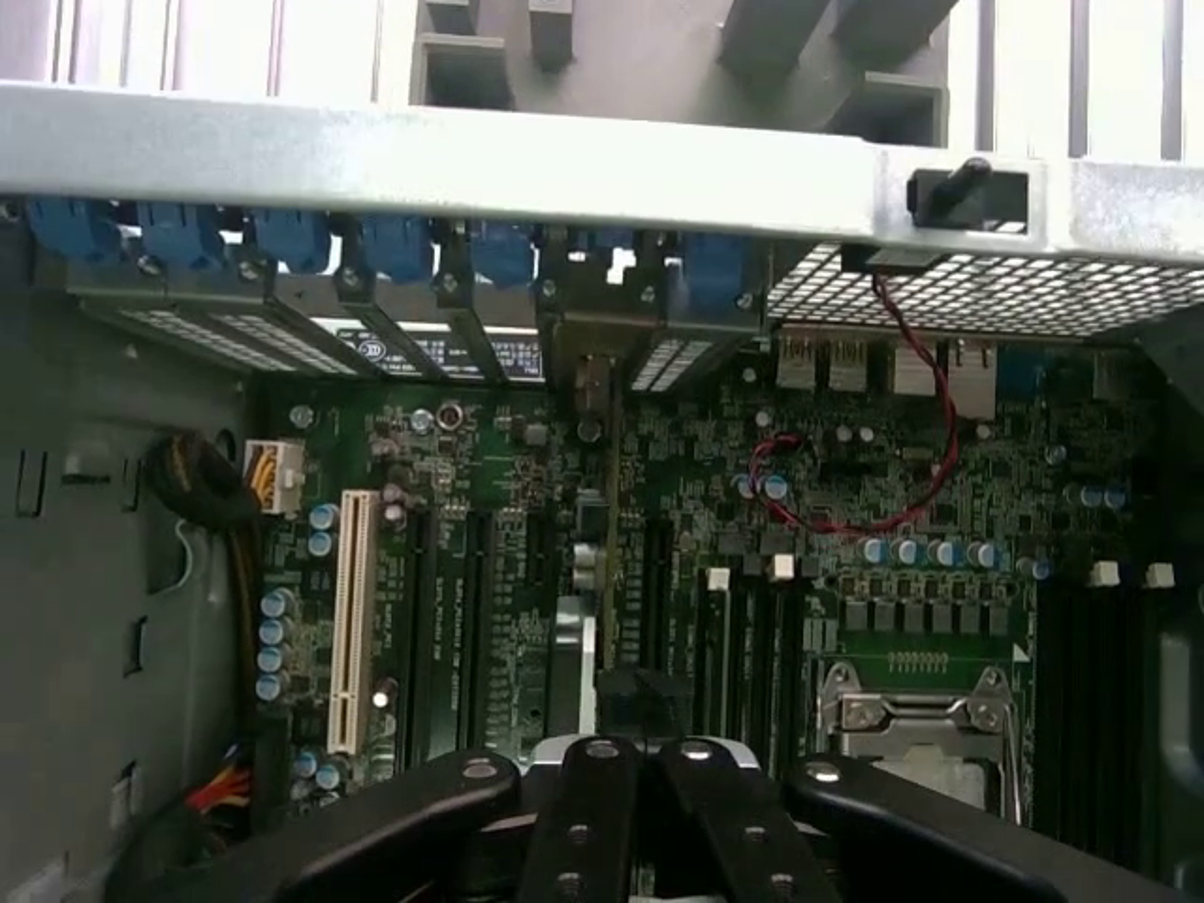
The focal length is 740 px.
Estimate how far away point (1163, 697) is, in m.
0.267
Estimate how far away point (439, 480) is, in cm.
25.8
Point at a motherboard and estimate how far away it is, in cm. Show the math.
Location: (461, 508)
Edges: (266, 577), (1120, 581)
Size in pixels = sqrt((1120 - 266)**2 + (581 - 577)**2) = 854 px
Actual size ~ 29.3 cm
Depth = focal length * actual size / size in pixels = 740 * 29.3 / 854 = 25.4 cm
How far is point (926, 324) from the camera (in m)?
0.227
